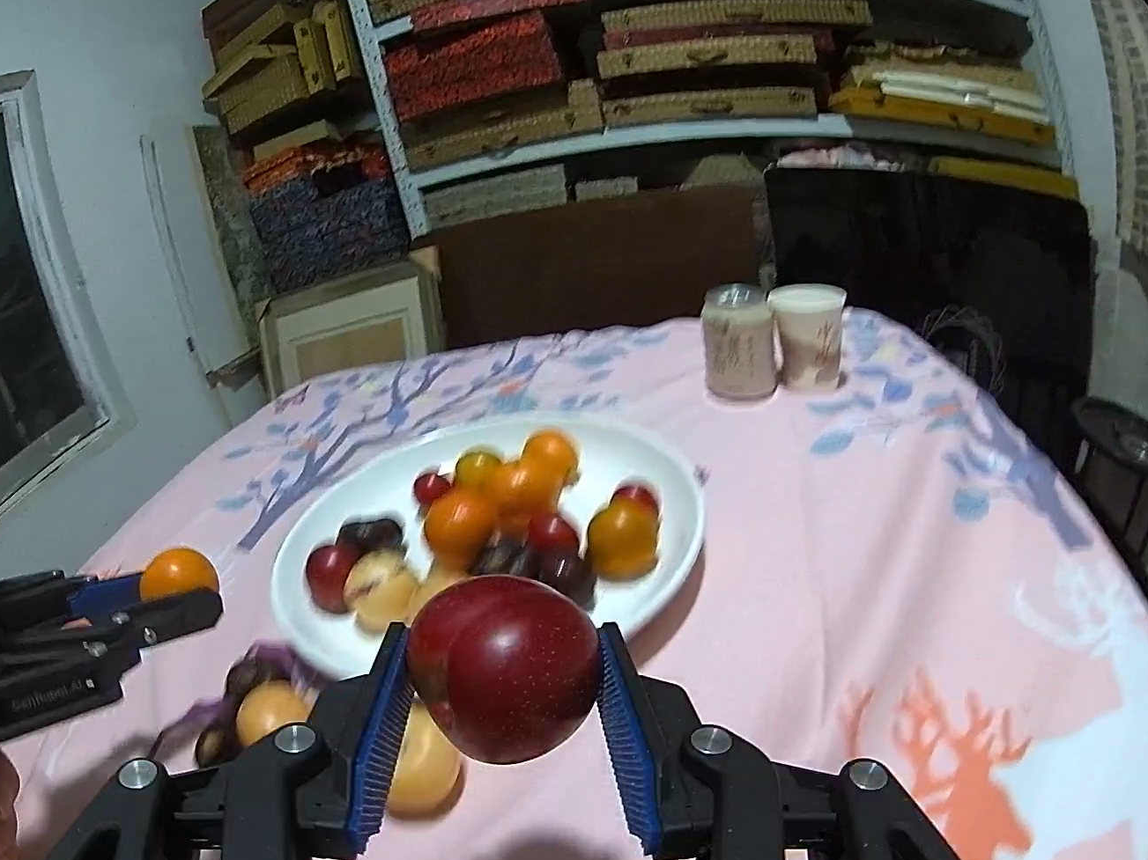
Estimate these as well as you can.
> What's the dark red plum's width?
3.8 cm
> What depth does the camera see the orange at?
19.7 cm
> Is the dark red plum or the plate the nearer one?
the dark red plum
